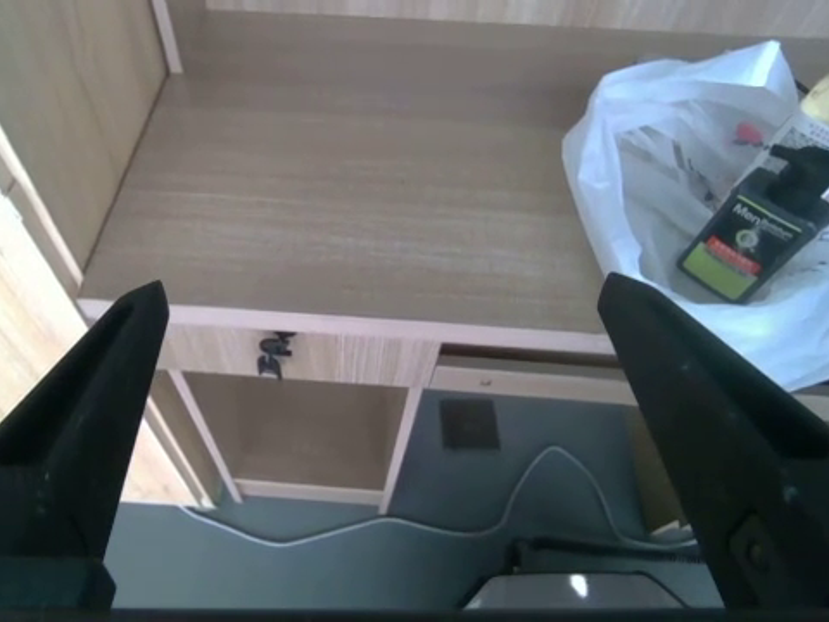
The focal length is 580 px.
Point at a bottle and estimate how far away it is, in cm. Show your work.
Pixel: (774, 213)
Endpoints: (734, 189), (799, 249)
Size in the image = √((799 − 734)² + (249 − 189)²) = 88 px
True size ≈ 6.3 cm
Distance = focal length × true size ÷ size in the image = 580 × 6.3 ÷ 88 = 41.5 cm
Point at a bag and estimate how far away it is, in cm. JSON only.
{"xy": [664, 140], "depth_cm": 58.4}
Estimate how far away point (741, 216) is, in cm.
44.0
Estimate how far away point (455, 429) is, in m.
1.165
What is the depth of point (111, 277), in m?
0.493
